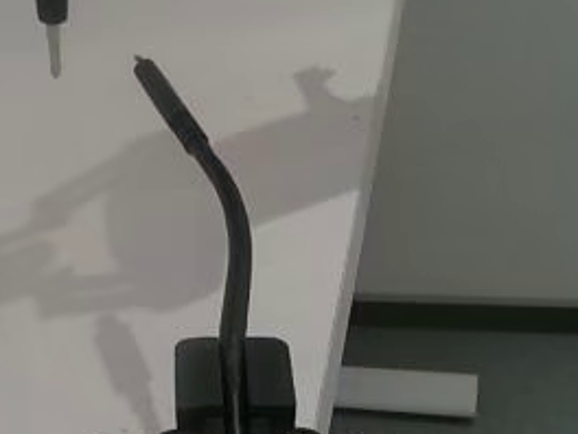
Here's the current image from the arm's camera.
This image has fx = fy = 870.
Prompt: What's the range from the camera to the surface at column 476, row 126?
Response: In camera coordinates, the surface at column 476, row 126 has a depth of 111.1 centimeters.

Prompt: Would the surface at column 568, row 136 be farther from the viewpoint than the surface at column 82, row 321? Reply YES or NO.
Response: YES.

Prompt: Quick one: depth of the surface at column 220, row 297?
Response: The surface at column 220, row 297 is at a depth of 32.3 centimeters.

